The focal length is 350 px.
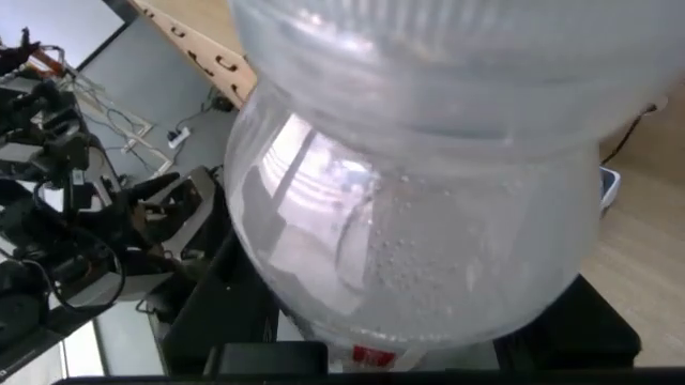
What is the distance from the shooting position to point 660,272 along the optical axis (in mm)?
476

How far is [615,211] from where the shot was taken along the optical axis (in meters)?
0.537

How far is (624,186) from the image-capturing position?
549 millimetres

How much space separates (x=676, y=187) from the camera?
1.703ft

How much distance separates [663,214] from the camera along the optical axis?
0.509m

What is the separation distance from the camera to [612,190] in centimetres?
52.3

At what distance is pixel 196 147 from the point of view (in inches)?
92.66
